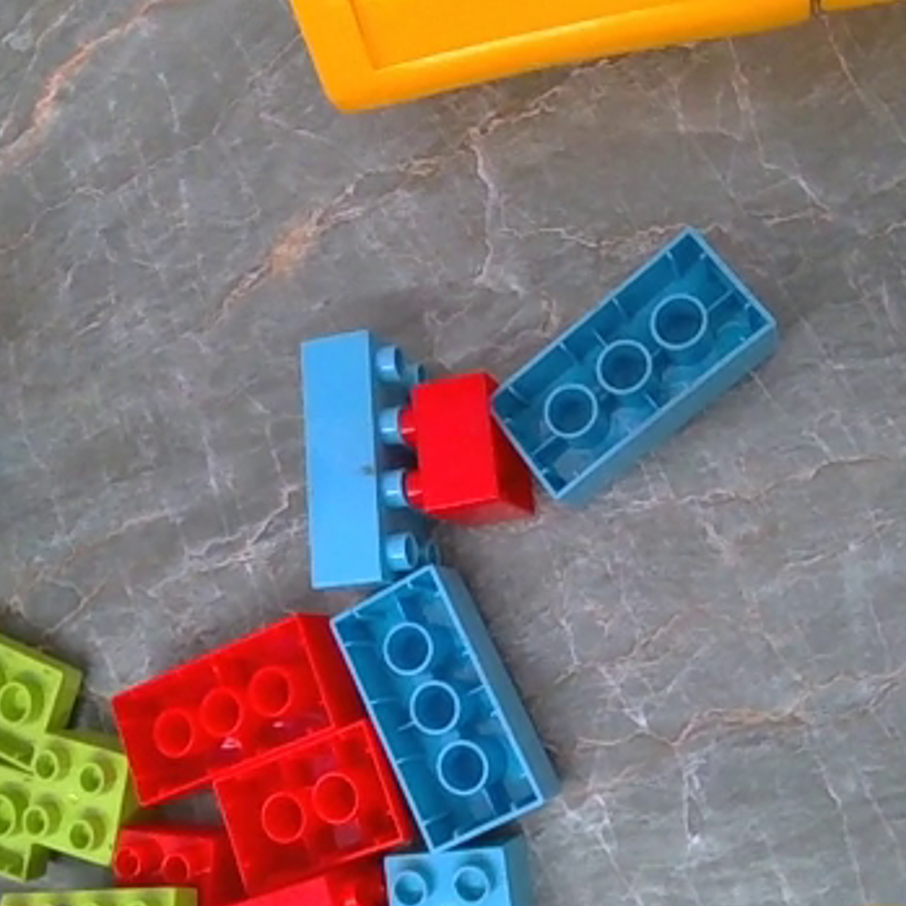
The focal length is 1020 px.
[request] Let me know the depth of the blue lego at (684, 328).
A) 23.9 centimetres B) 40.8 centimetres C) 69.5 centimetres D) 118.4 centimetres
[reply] A
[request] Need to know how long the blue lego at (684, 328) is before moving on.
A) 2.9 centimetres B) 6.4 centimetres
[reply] B
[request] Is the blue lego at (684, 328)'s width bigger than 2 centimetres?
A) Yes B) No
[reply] A
